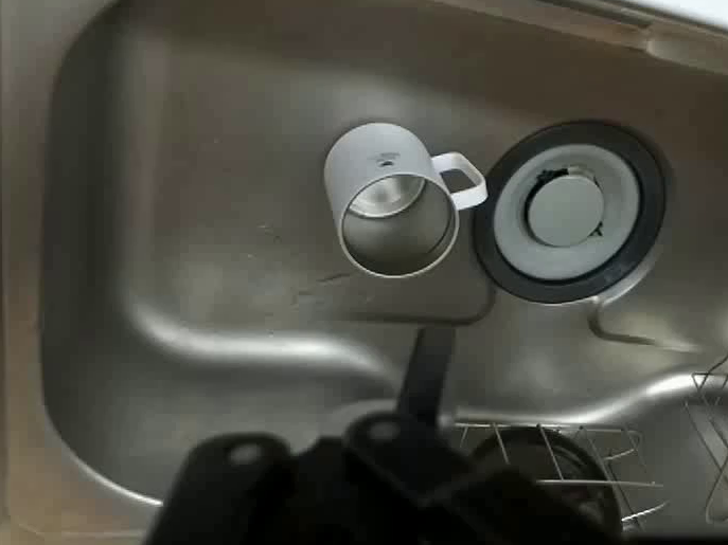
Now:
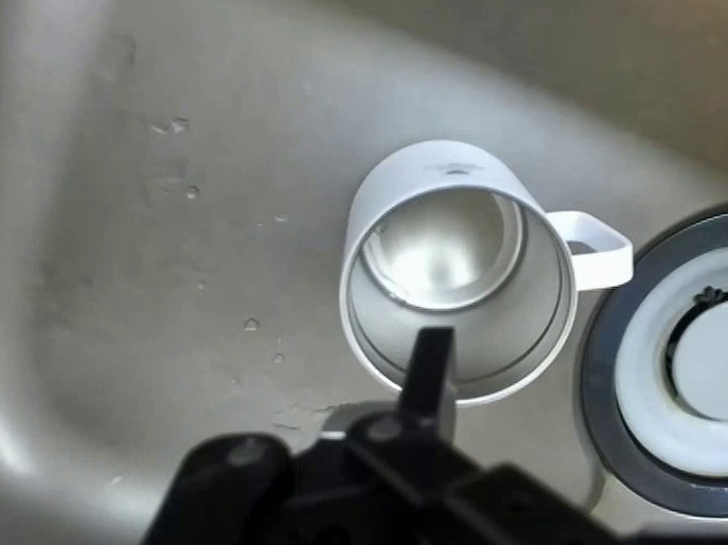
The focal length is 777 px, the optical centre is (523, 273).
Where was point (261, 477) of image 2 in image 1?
on the gripper
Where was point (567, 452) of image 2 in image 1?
[470, 281]
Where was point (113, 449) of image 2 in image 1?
[210, 318]
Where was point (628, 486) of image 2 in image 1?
[510, 292]
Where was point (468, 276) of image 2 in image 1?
[397, 196]
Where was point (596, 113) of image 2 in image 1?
[459, 91]
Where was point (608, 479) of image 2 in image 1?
[498, 291]
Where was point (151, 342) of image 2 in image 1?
[221, 257]
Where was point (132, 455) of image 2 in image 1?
[222, 319]
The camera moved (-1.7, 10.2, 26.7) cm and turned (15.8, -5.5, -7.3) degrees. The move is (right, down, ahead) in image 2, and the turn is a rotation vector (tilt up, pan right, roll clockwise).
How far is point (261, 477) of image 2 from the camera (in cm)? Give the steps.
In image 1: it moves with the camera, so can't triangulate
Depth by eye ~ 10.2 cm
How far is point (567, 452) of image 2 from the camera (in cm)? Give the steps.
In image 1: (470, 281)
Lens distortion: small
With the camera's turn undone = (470, 281) rotated by (-15.8, 5.5, 7.3) degrees = (530, 498)
Parallax in y = 498 - 452 = 46 px
Pixels from centre = 498 - 273 = 225 px
Depth = (focal length * move down - pixels from centre * move ahead) / parallax = (777 * 10.2 - 225 * 26.7) / 46 = (7925.4 - 6007.5) / 46 = 1917.9 / 46 = 41.7 cm
